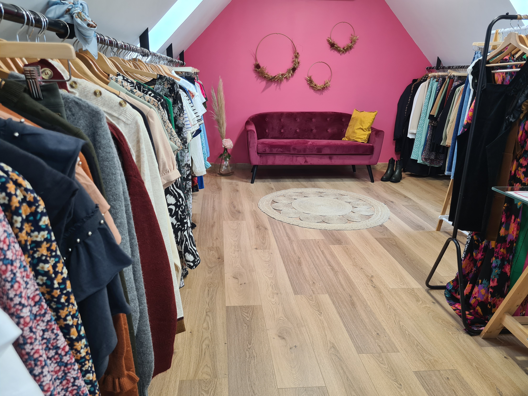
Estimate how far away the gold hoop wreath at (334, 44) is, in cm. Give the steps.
Edges: (350, 23), (334, 49)
Real span ≈ 37.1 cm
Apparent span = sqrt((350 - 334)^2 + (49 - 23)^2) = 31 px
Focal length ≈ 400 px
Distance from the camera = focal length * real span / apparent span = 400 * 37.1 / 31 = 478.7 cm
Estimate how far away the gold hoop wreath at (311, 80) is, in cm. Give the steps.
Edges: (318, 61), (318, 90)
Real span ≈ 36.3 cm
Apparent span = 90 - 61 = 29 px
Distance from the camera = focal length * real span / apparent span = 400 * 36.3 / 29 = 500.7 cm
